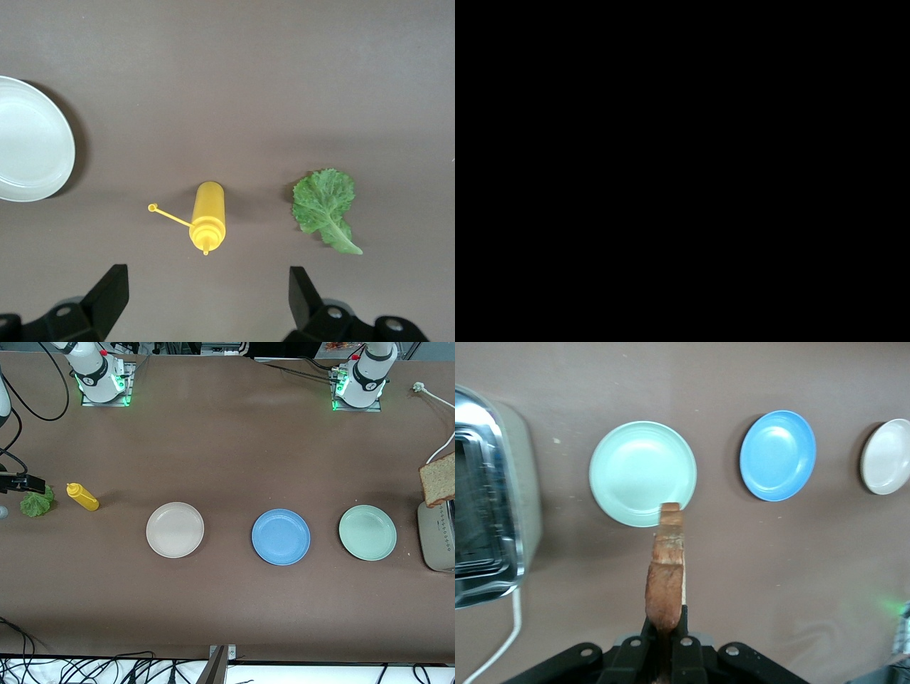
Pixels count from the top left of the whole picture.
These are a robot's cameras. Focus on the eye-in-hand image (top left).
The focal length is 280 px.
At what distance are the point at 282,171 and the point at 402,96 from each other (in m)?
0.230

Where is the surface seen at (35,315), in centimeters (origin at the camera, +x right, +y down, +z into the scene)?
(-39.5, 29.3, 55.7)

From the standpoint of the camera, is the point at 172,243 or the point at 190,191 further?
the point at 172,243

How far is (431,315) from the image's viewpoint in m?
0.585

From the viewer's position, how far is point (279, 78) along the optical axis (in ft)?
1.411

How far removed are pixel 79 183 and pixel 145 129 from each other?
0.155 metres

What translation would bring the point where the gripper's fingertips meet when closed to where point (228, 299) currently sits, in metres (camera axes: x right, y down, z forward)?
(0.009, 0.199, 0.394)

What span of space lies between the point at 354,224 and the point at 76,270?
21.16 inches

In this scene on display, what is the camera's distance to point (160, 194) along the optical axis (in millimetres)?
484

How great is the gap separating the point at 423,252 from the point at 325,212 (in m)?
0.240

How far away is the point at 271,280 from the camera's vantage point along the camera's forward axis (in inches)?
21.51

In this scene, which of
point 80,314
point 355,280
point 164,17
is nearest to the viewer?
point 80,314

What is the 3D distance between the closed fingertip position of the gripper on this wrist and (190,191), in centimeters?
32.6

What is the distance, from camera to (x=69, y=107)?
43.4 centimetres

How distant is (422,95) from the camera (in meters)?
0.444

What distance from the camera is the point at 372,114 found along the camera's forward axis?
1.481 ft

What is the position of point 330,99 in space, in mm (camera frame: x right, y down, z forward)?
(163, -117, 442)

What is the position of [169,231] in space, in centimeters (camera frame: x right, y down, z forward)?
(-11.0, 11.0, 50.7)

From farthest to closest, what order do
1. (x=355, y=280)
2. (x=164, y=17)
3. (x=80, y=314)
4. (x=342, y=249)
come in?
(x=355, y=280) → (x=342, y=249) → (x=164, y=17) → (x=80, y=314)

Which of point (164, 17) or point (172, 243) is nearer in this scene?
point (164, 17)

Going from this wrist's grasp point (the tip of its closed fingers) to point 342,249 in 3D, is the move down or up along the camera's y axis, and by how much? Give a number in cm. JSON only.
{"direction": "down", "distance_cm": 7.8}

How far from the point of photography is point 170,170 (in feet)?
1.544

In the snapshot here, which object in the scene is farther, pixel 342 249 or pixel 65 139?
pixel 342 249

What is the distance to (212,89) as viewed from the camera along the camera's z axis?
432mm

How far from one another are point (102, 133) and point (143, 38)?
16.2cm

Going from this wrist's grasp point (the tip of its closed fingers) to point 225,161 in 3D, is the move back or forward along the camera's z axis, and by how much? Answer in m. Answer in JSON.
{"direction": "forward", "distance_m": 0.305}

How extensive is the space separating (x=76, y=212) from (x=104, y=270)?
0.419 feet
